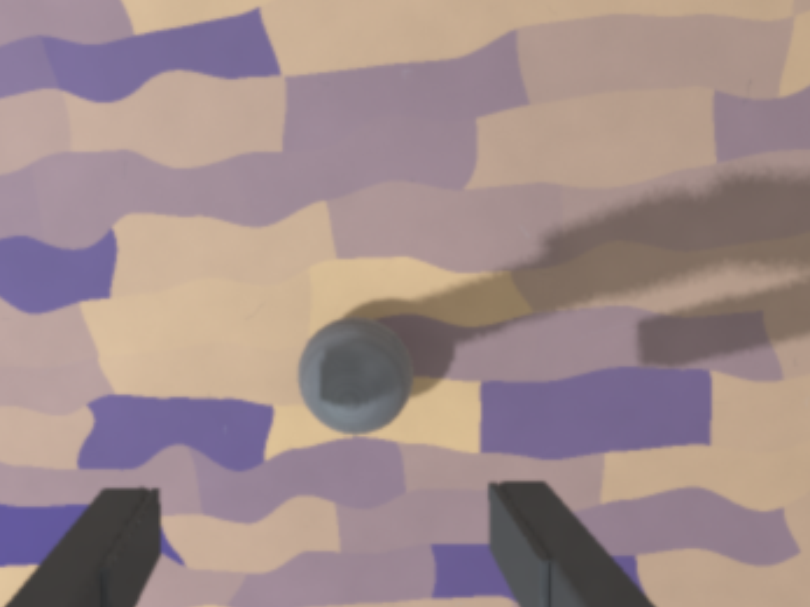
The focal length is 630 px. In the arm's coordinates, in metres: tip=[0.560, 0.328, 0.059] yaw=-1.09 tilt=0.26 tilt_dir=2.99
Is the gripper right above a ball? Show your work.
Ball: pixel (355, 374)
Going straight down, the gripper lands at: (351, 396)
Gap right in the image ≈ 0.001 m
Gap up in the image ≈ 0.006 m
Image right, in the arm's axes = (cos(yaw), sin(yaw)) = (cos(-1.09), sin(-1.09)) = (0.462, -0.887)
Image up, in the arm's axes = (-sin(yaw), cos(yaw)) = (0.887, 0.462)
Move = gap right * image right + gap up * image up = 0.001 * (0.462, -0.887) + 0.006 * (0.887, 0.462) = (0.006, 0.002) m
Goal = tip + move = (0.560, 0.328) + (0.006, 0.002) = (0.566, 0.330) m
Length of the move = sqrt(0.006^2 + 0.002^2) = 0.006 m
Lined up (within 0.02 m)? 0.006 < 0.02, so yes
